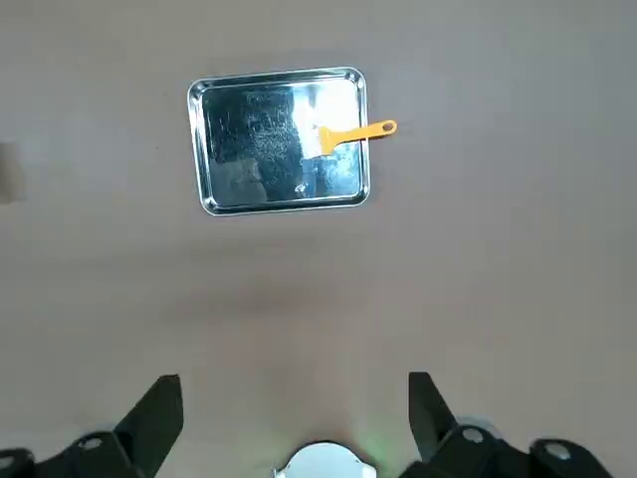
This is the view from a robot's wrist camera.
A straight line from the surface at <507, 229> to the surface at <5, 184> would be 32.0 inches long.
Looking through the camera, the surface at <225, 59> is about 22.7 inches away.
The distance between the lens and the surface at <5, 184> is 24.3 inches.
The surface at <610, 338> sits 25.7 inches from the camera.
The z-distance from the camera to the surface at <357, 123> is 23.2 inches.
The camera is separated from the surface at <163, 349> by 26.4 inches.
